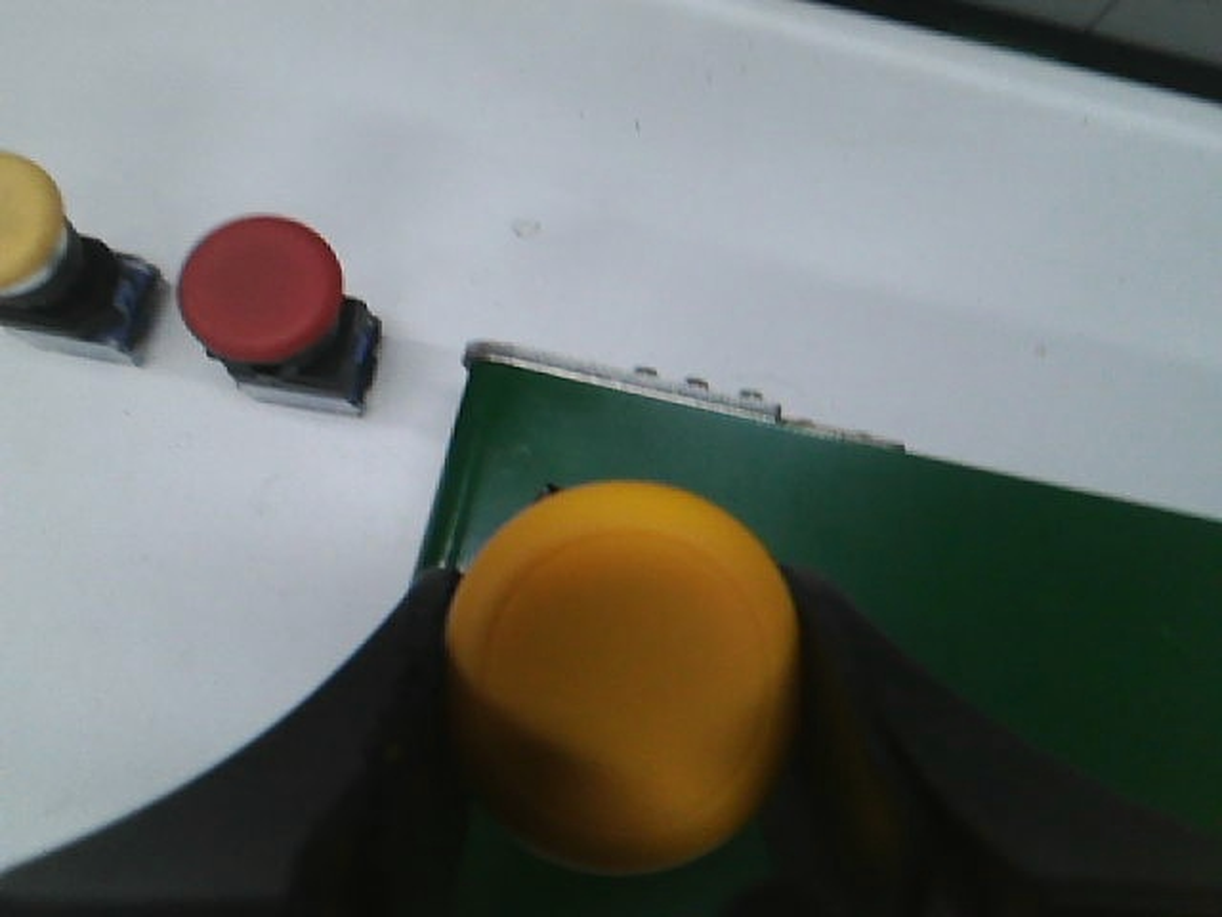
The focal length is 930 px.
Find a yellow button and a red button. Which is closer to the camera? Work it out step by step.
Yellow button: at (621, 631), depth ≈ 10.0 cm
Red button: at (260, 285), depth ≈ 22.5 cm
Depths: 10.0 < 22.5
Closer: yellow button
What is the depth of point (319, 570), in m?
0.28
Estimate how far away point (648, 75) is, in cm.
33.3
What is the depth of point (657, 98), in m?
0.33
